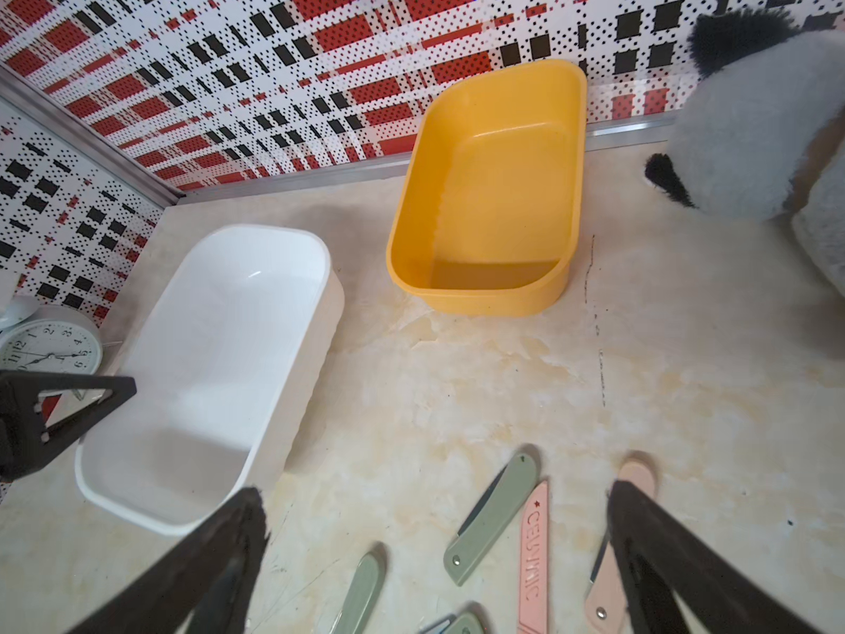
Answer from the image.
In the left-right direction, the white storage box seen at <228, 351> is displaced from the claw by 22 cm to the left.
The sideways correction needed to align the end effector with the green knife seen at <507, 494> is 6 cm to the right.
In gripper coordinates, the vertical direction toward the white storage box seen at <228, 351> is down.
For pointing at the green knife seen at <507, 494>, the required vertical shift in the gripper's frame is down.
